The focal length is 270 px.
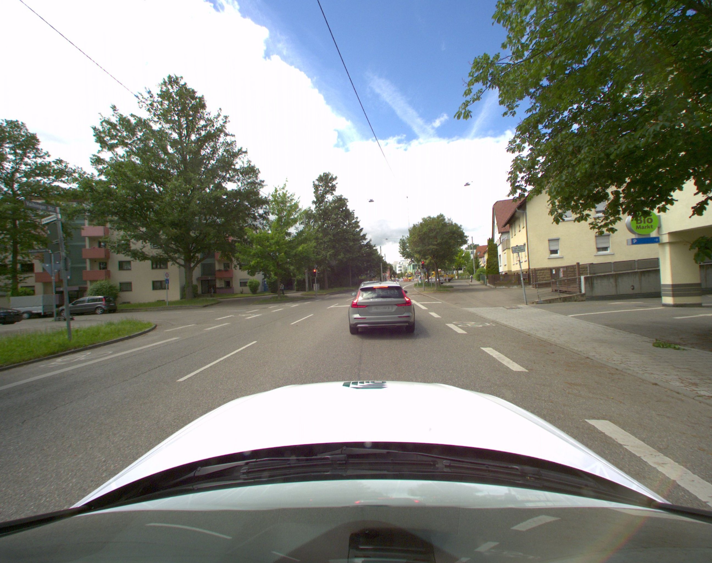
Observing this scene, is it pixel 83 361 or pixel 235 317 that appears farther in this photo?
pixel 235 317

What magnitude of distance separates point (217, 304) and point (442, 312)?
23.5 metres

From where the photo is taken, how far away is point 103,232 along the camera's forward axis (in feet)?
109

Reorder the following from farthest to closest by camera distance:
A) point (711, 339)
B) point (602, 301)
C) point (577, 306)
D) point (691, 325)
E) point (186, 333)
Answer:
point (602, 301) → point (577, 306) → point (186, 333) → point (691, 325) → point (711, 339)

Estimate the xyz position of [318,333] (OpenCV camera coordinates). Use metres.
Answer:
(-1.30, 1.60, 8.14)

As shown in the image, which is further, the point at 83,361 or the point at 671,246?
the point at 671,246

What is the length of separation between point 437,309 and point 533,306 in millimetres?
4171

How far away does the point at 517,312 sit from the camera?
1091 centimetres

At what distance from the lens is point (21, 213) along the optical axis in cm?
2225

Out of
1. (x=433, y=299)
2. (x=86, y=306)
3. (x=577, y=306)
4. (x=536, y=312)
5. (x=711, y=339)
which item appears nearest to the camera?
(x=711, y=339)

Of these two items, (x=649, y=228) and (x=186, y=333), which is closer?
(x=186, y=333)

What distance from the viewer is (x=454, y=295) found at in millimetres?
20313

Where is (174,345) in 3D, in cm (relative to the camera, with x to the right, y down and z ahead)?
(-545, 188, 776)

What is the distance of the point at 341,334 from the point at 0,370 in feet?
25.1

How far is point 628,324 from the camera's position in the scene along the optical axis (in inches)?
301

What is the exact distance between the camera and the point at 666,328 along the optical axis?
6960mm

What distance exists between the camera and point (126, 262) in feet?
113

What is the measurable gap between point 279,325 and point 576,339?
9.30 meters

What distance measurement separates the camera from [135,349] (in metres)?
7.43

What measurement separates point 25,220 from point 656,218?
42.0 m

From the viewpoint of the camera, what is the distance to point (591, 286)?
1363cm

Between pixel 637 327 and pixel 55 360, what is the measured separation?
1517 centimetres

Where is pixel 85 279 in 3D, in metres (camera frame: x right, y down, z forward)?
(-33.71, -0.04, 32.63)
